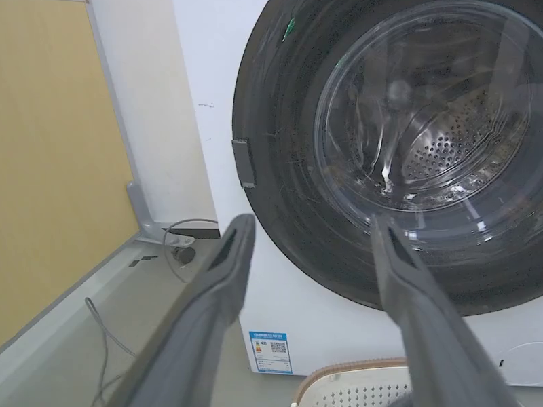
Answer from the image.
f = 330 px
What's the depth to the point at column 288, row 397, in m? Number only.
0.628

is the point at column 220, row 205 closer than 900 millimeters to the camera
yes

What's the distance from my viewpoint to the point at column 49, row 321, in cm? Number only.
90.0

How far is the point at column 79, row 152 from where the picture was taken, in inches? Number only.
37.8

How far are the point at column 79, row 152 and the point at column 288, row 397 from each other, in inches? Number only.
32.0

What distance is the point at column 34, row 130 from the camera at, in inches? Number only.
33.0

